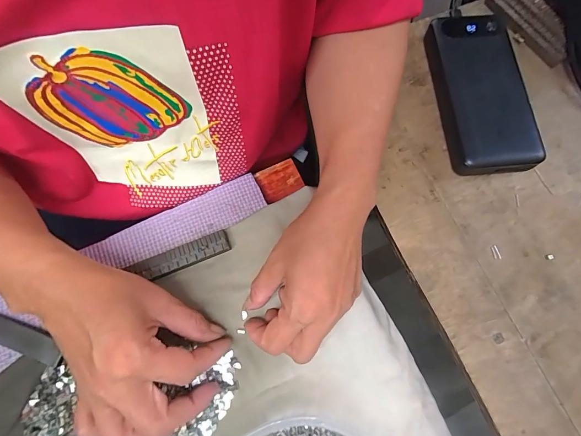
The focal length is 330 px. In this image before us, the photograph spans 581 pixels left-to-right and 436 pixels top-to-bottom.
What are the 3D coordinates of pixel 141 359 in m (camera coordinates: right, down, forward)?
(-0.089, 0.086, 0.215)

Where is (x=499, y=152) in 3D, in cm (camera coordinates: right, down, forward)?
(17.7, -5.6, 26.4)

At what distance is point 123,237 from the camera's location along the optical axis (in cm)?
31.4

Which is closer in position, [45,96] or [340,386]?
[45,96]

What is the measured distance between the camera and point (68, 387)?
0.27 meters

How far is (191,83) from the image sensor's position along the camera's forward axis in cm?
22.4

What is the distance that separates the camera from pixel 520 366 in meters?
0.24

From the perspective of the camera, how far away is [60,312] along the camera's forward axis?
8.92 inches

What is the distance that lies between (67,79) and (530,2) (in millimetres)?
423

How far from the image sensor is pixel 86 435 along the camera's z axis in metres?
0.23

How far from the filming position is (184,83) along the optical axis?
8.80 inches

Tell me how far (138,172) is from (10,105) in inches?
4.08

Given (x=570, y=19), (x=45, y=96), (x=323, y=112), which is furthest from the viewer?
(x=570, y=19)

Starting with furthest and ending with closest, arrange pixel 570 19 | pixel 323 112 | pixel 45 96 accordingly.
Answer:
1. pixel 570 19
2. pixel 323 112
3. pixel 45 96

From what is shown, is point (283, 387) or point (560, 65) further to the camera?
point (560, 65)

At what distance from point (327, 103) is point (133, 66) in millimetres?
135

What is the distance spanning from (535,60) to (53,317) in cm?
46.7

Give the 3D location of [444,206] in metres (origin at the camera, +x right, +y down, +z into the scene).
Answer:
(0.134, -0.010, 0.276)

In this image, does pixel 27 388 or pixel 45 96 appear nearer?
pixel 45 96

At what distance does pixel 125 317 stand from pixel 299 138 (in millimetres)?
244

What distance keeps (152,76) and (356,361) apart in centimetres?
26.1

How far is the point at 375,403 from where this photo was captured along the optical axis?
0.871ft

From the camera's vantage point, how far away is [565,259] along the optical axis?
259 mm
